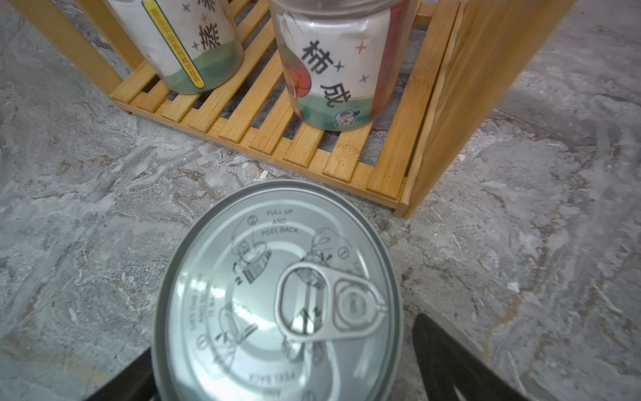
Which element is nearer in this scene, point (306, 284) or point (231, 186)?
point (306, 284)

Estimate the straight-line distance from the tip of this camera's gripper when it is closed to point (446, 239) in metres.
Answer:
0.11

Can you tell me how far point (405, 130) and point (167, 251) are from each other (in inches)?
7.67

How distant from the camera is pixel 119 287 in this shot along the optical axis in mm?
163

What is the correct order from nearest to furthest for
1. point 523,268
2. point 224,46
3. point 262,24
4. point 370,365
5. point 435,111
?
point 370,365 → point 523,268 → point 435,111 → point 224,46 → point 262,24

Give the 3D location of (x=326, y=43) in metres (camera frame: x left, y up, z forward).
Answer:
(-0.010, 0.073, 0.114)

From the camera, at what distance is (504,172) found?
0.532 ft

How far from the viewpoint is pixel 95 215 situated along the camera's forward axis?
191 millimetres

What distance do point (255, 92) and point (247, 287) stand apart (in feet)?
0.56

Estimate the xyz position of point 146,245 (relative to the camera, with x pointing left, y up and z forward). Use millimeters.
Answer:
(125, -35, 174)

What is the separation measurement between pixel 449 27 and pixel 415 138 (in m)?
0.12

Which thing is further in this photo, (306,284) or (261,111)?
(261,111)

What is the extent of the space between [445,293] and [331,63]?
0.14 metres

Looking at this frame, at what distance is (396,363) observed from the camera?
61 millimetres

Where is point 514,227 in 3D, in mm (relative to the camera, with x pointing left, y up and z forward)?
(-136, -18, 147)

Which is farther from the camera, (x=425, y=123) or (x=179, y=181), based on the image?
(x=179, y=181)

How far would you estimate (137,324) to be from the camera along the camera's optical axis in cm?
15.1

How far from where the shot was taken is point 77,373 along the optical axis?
0.14 m

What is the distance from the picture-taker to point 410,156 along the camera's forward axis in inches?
6.07

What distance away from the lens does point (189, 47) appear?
6.77 inches

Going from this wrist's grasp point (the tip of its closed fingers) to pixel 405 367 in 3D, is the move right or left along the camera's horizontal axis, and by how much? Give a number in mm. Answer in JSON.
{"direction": "right", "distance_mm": 54}

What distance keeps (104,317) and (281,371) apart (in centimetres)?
16.6

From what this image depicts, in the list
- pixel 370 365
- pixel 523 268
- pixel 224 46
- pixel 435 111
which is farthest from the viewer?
pixel 224 46

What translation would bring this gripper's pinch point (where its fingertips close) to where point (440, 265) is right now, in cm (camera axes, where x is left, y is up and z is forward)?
(-8.5, 1.0, 4.8)

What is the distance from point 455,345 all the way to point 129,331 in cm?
18.9

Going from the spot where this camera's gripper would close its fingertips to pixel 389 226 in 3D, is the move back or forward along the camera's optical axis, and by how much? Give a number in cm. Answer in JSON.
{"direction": "forward", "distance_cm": 6.2}

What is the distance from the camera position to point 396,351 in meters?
0.06
